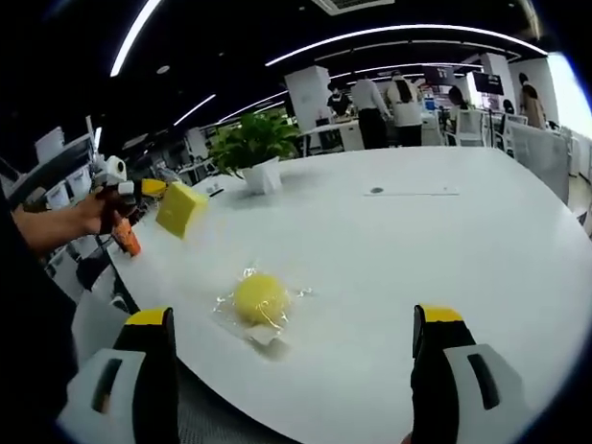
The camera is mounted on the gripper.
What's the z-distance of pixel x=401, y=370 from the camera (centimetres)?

About 15.8 cm.

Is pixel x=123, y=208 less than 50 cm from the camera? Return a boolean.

true

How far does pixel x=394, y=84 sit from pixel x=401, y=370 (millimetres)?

About 2753 mm.

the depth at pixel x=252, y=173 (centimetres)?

Roughly 75.3 cm.

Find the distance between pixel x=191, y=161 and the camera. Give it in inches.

215.8 in or so.

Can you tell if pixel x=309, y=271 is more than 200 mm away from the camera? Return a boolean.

true

